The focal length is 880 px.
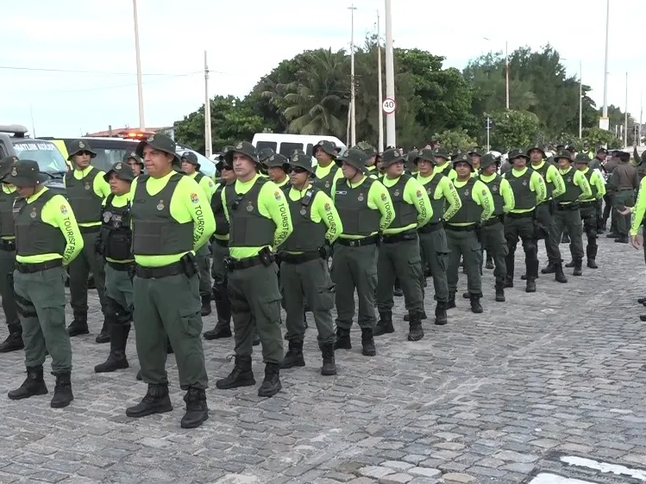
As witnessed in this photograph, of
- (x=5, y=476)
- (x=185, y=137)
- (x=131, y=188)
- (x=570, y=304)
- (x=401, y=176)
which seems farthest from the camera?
(x=185, y=137)

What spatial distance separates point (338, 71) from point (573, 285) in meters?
47.1

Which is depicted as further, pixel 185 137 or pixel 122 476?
pixel 185 137

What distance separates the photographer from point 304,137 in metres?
26.0

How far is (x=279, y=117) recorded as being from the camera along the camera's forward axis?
61.6 m

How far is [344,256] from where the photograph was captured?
870 cm

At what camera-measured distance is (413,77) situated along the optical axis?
205 feet

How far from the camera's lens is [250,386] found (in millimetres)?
7538

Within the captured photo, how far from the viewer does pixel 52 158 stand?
1302 cm

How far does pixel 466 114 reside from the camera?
6591cm

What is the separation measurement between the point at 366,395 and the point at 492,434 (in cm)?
142

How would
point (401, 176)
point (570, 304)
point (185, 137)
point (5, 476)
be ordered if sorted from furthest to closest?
point (185, 137), point (570, 304), point (401, 176), point (5, 476)

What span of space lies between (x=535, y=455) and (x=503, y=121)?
54.5 meters

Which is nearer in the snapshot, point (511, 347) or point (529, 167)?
point (511, 347)

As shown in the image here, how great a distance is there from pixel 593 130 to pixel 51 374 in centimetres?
5993

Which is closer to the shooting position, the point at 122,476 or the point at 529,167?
the point at 122,476

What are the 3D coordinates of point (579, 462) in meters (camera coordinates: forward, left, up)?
(5.56, -1.61, -1.39)

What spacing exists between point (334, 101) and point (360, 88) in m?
2.03

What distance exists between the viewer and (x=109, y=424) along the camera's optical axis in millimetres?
6518

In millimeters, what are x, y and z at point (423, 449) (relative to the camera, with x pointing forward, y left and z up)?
(5854, -669, -1382)

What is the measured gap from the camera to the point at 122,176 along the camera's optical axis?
8113mm

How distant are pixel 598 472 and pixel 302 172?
3725 mm

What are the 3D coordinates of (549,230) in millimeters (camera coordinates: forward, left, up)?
(13369, -3423, 176)
